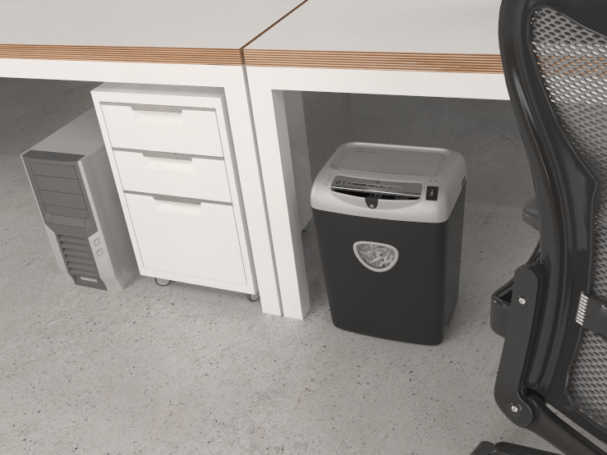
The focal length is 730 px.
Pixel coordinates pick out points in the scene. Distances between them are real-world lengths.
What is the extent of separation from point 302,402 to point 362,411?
147mm

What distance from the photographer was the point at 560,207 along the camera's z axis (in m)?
0.98

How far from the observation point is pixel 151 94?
1805 mm

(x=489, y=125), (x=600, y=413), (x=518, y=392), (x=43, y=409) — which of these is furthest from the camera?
(x=489, y=125)

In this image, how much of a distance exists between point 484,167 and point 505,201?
252 millimetres

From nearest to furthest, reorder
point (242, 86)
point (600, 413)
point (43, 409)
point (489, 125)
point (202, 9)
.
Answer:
1. point (600, 413)
2. point (242, 86)
3. point (43, 409)
4. point (202, 9)
5. point (489, 125)

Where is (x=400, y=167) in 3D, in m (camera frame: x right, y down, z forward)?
(0.23, -0.14, 1.74)

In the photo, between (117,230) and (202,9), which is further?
(117,230)

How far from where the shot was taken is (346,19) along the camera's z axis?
1.74 metres

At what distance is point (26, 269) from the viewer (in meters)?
2.39

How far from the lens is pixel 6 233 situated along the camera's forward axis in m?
2.62

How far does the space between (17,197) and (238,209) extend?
53.7 inches

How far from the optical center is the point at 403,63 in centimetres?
151

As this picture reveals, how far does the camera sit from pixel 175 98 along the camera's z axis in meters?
1.78

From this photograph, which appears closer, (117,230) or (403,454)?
(403,454)

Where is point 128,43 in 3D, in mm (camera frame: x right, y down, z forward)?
(-430, -454, 1777)

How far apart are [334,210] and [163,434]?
2.18 feet

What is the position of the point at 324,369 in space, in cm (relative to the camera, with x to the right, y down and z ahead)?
(5, 36, 184)

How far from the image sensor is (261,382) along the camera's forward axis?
182 centimetres

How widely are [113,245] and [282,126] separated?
732 millimetres

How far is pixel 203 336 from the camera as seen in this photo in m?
2.00

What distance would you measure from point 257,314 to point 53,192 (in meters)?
0.69

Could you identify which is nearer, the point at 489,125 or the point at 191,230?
the point at 191,230
